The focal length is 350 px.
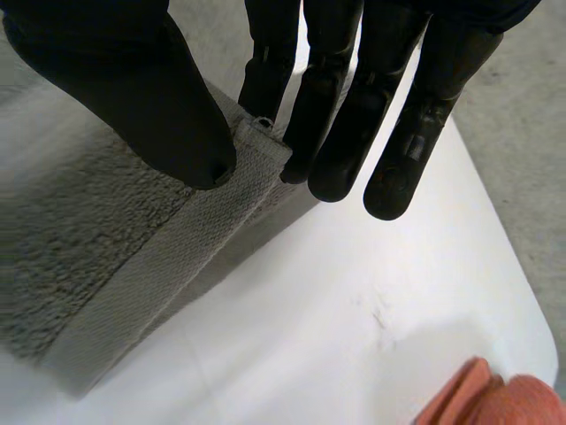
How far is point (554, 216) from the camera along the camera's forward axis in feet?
1.673

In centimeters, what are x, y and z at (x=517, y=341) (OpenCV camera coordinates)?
(31.0, 17.2, 45.0)

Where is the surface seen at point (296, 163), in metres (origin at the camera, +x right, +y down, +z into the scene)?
(0.007, -0.018, 0.138)

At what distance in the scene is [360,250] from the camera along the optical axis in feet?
1.000

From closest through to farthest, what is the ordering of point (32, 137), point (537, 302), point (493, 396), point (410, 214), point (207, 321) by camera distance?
point (32, 137)
point (207, 321)
point (493, 396)
point (410, 214)
point (537, 302)

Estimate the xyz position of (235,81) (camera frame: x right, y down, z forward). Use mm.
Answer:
(-34, -99, 268)

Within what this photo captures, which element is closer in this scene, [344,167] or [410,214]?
[344,167]

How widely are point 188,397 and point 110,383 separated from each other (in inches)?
1.61

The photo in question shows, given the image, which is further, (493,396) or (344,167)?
(493,396)

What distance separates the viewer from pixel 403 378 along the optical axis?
0.943 feet

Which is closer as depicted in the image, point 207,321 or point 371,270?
point 207,321

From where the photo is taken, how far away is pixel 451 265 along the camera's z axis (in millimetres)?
401

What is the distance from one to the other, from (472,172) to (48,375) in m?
0.585

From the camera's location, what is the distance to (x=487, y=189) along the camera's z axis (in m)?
0.562

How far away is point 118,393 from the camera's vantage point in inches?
6.42

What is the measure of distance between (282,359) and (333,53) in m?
0.181

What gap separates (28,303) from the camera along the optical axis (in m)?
0.147

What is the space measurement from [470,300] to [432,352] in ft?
0.379

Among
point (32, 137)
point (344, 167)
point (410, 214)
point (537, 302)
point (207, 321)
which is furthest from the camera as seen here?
point (537, 302)

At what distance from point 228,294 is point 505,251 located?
0.488 meters

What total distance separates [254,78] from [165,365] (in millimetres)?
148

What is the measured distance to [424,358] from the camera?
1.027 ft

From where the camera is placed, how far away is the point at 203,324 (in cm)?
19.9
